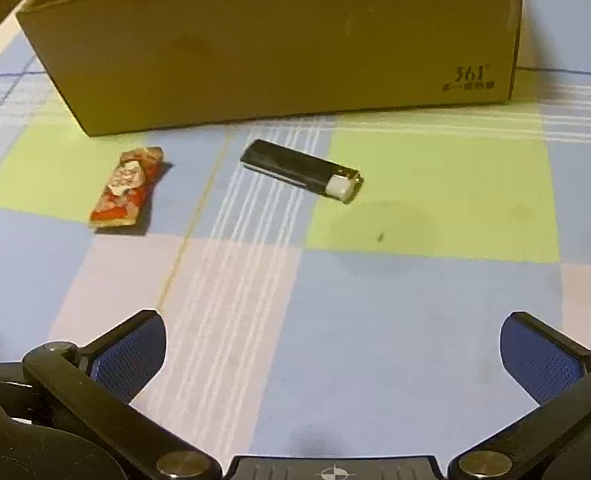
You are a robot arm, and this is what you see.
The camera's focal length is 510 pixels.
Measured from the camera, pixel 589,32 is 37 cm away.
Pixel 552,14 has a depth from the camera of 39 cm.
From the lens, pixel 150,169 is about 35 cm away.
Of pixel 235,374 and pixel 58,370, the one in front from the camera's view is pixel 58,370.
